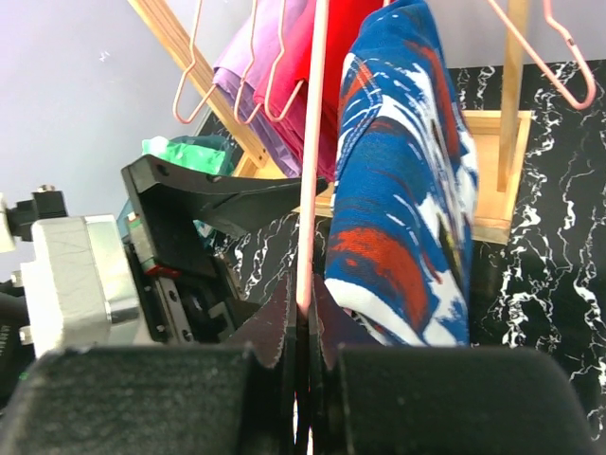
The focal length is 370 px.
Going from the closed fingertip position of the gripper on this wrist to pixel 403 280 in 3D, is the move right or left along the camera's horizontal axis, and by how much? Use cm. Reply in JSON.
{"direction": "right", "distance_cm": 5.4}

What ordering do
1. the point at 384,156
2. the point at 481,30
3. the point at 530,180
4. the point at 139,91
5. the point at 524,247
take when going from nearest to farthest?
1. the point at 384,156
2. the point at 524,247
3. the point at 530,180
4. the point at 481,30
5. the point at 139,91

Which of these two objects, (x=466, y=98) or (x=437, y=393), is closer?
(x=437, y=393)

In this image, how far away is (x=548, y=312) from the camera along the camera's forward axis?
0.530 meters

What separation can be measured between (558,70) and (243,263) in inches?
28.79

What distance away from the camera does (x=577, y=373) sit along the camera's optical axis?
48.5 centimetres

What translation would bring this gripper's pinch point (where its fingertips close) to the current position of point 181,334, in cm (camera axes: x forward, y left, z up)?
(1.5, 5.4, -2.6)

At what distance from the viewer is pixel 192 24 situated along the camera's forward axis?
97.2 centimetres

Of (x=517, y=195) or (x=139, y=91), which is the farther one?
(x=139, y=91)

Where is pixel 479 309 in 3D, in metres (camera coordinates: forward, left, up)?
(0.566, -0.265, -0.119)

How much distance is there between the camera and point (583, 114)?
0.651 m

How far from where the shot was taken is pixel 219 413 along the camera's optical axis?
31 mm

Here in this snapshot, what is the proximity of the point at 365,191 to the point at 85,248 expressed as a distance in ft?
0.462

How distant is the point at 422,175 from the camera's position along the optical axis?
22.8cm

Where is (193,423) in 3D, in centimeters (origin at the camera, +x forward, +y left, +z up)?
(3.0, 0.9, -1.6)

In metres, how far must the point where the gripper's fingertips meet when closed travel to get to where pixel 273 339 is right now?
0.069

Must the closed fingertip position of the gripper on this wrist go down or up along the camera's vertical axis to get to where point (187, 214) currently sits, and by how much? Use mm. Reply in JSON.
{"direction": "up", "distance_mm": 29}

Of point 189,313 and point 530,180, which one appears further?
point 530,180

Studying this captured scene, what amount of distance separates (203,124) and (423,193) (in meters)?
0.989

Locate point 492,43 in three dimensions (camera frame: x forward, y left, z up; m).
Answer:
(0.739, -0.375, 0.380)

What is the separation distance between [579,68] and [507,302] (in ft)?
1.611

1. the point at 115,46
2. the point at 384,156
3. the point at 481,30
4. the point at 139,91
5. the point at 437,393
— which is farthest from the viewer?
the point at 139,91

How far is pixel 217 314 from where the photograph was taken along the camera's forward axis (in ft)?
0.662

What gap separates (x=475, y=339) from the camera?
0.548 meters

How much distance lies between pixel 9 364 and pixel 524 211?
67.2 cm

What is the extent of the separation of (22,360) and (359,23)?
47.1 cm

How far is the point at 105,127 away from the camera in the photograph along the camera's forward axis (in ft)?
2.996
